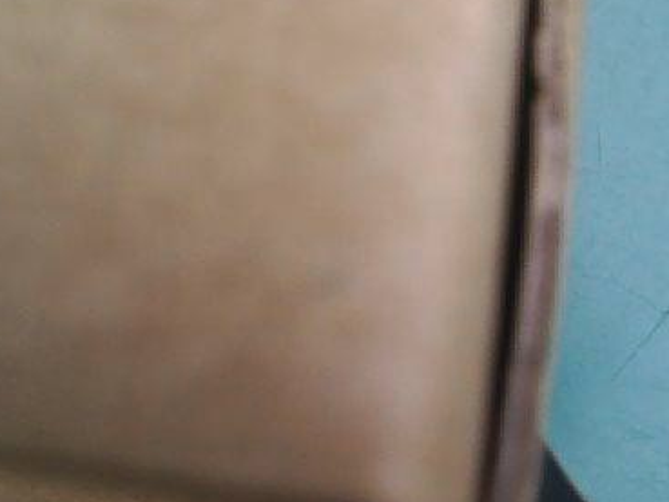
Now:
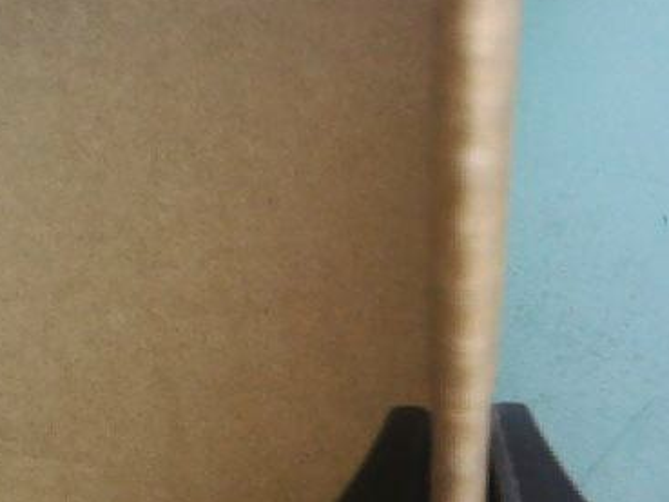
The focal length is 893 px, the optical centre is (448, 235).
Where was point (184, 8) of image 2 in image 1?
out of view
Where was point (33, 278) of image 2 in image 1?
out of view
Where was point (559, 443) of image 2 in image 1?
out of view
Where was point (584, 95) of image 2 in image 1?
out of view
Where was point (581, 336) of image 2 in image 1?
out of view
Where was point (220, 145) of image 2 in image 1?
out of view
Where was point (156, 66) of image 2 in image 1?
out of view
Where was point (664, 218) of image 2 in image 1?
out of view
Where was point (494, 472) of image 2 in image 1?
on the gripper
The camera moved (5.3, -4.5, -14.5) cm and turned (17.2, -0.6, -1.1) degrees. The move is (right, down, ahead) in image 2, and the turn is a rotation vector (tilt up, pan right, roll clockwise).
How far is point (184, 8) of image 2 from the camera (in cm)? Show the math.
In image 1: out of view, so can't triangulate
Depth by eye ~ 15.2 cm
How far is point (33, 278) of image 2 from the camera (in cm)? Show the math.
In image 1: out of view, so can't triangulate
Depth by eye ~ 16.6 cm
